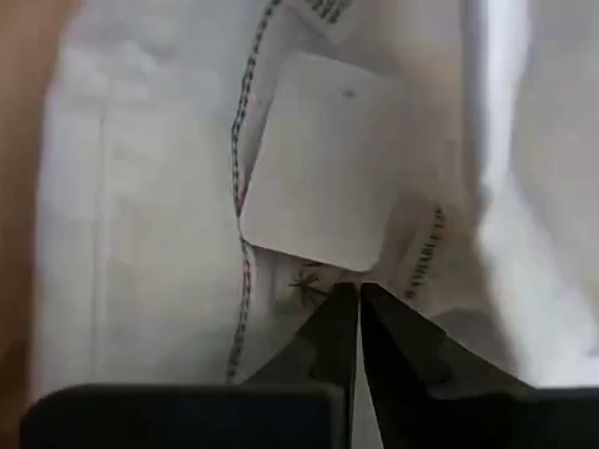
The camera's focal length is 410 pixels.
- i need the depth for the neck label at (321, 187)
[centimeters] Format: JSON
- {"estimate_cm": 10.8}
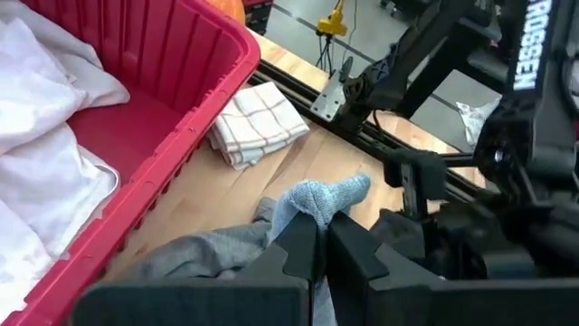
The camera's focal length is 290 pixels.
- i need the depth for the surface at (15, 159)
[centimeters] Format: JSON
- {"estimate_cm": 34.1}
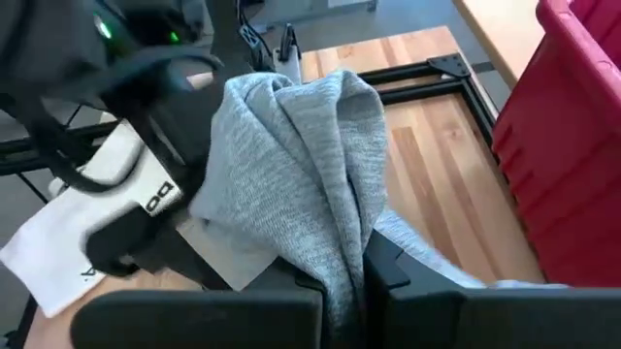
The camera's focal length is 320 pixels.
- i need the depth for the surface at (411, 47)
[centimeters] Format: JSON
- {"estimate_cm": 64.0}
